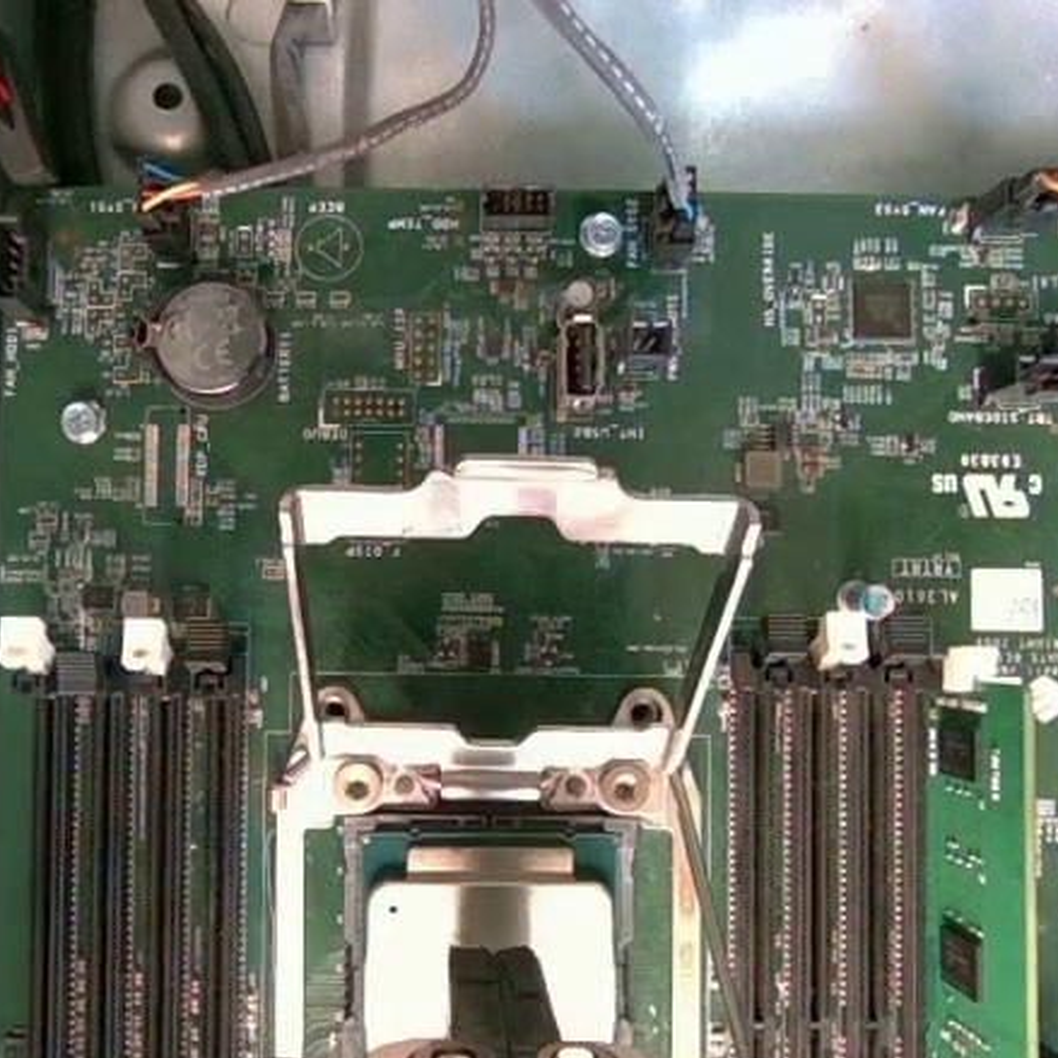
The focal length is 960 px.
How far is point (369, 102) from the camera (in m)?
0.193
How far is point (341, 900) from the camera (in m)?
0.170
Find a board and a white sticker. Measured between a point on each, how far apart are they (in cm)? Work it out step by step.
Board: pixel (808, 367), depth ≈ 17.5 cm
White sticker: pixel (1006, 591), depth ≈ 17.3 cm
Gap in the image plane ≈ 5.5 cm
Depth gap = 17.5 - 17.3 = 0.2 cm
Total distance = √(gap in the image plane² + depth gap²) = √(5.5² + 0.2²) = 5.5 cm
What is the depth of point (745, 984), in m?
0.168
